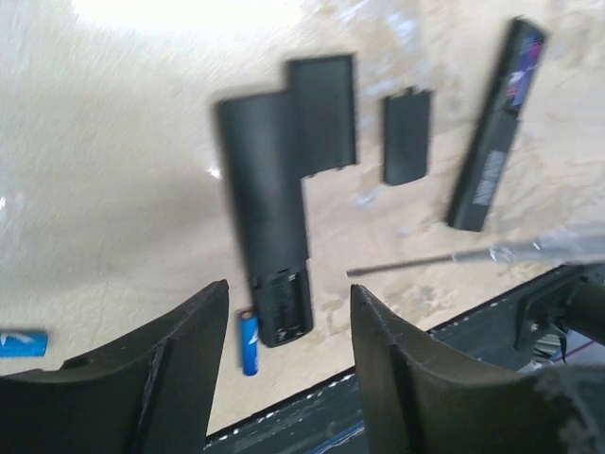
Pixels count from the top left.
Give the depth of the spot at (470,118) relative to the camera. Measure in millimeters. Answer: Approximately 264 millimeters
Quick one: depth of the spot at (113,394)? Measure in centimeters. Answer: Approximately 5.8 centimeters
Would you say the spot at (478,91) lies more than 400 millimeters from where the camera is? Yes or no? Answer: No
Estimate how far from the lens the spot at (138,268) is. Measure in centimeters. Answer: Approximately 18.1 centimeters
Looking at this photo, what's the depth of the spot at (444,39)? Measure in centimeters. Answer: Approximately 22.8 centimeters
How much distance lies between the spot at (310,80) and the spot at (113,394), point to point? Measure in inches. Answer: Approximately 6.5 inches
